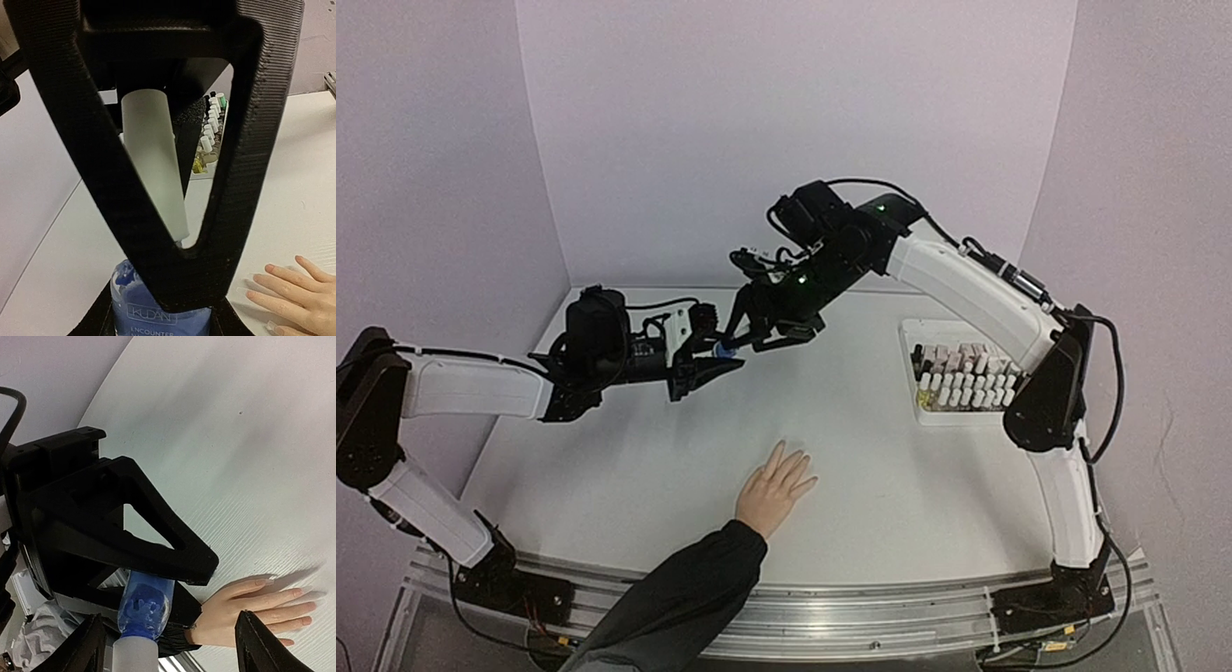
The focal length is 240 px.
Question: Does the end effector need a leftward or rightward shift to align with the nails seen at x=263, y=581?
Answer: right

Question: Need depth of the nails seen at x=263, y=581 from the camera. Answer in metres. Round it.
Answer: 0.28 m

